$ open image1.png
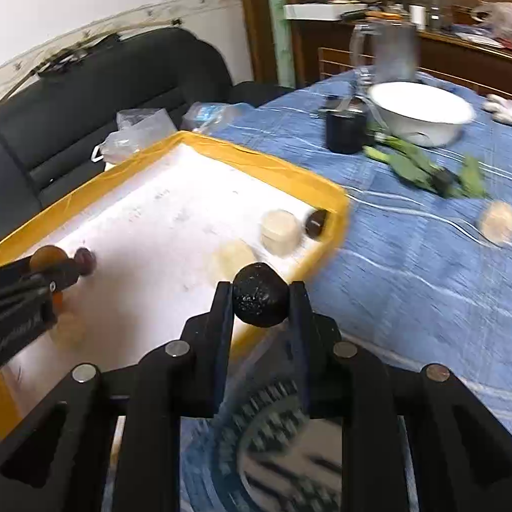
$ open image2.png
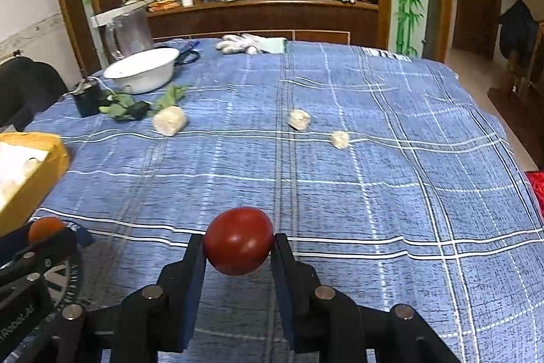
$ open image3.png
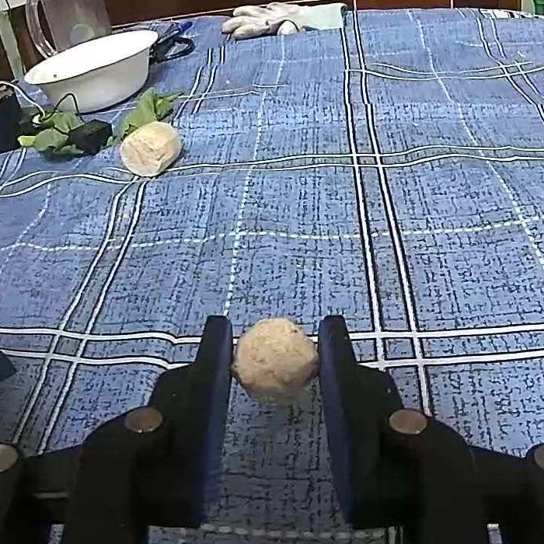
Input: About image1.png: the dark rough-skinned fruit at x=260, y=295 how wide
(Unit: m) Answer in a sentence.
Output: From the image, the width of the dark rough-skinned fruit at x=260, y=295 is estimated at 0.02 metres.
